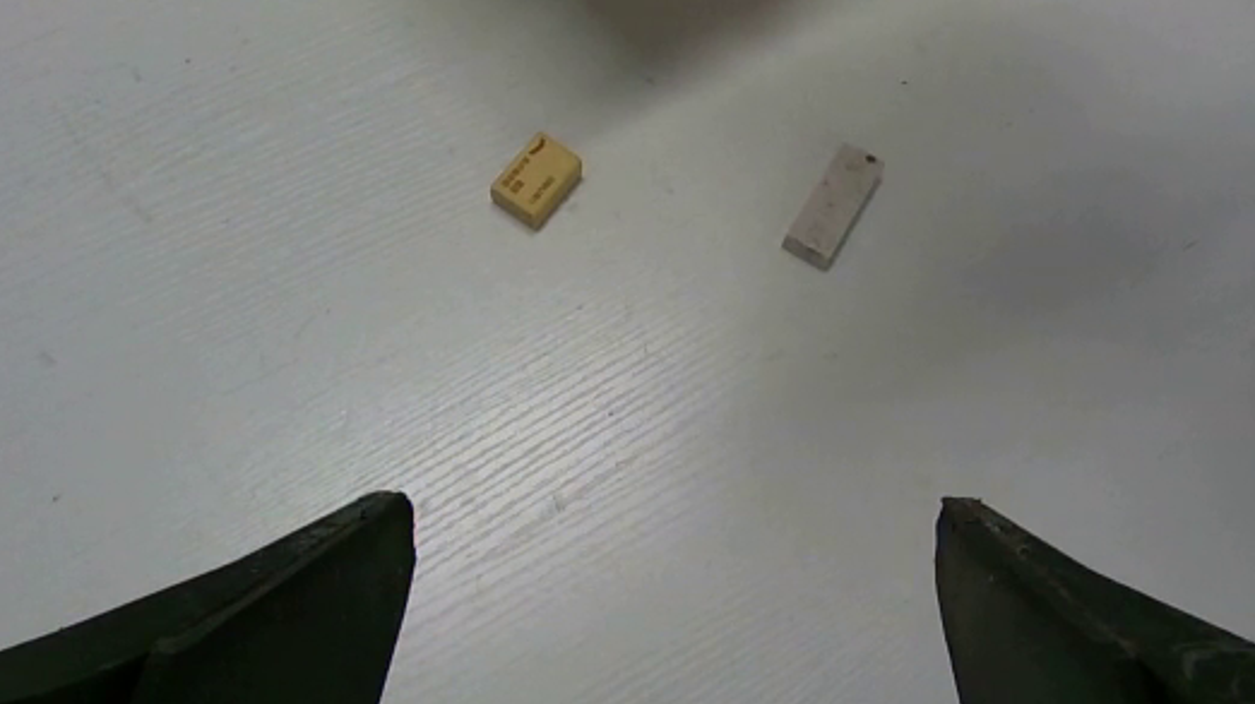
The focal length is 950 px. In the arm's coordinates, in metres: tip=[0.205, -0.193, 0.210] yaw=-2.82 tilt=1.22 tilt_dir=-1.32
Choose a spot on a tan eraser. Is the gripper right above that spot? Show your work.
Tan eraser: pixel (542, 174)
Going straight down, the gripper lands at: (590, 637)
Gap right in the image ≈ -0.027 m
Gap up in the image ≈ 0.178 m
Image right, in the arm's axes = (cos(yaw), sin(yaw)) = (cos(-2.82), sin(-2.82)) = (-0.949, -0.316)
Image up, in the arm's axes = (-sin(yaw), cos(yaw)) = (0.316, -0.949)
Move = gap right × image right + gap up × image up = -0.027 × (-0.949, -0.316) + 0.178 × (0.316, -0.949) = (0.082, -0.160) m
Goal = tip + move = (0.205, -0.193) + (0.082, -0.160) = (0.287, -0.353) m
Distance to move = √(0.082² + (-0.160)²) = 0.180 m
Lined up (within 0.02 m)? 0.180 ≥ 0.02, so no
